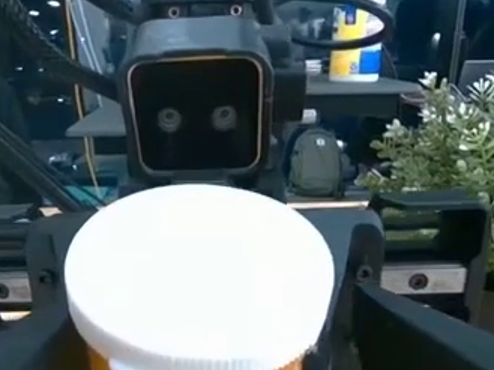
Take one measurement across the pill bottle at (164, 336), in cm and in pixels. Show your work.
Physical size ≈ 3.5 cm
Edges: (81, 336), (317, 336)
Apparent size = 317 − 81 = 236 px
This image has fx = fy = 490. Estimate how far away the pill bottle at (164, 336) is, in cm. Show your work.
Depth = focal length × physical size ÷ apparent size = 490 × 3.5 ÷ 236 = 7.3 cm
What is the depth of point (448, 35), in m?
2.808
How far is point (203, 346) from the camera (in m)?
0.067
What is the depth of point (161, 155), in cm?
16.9
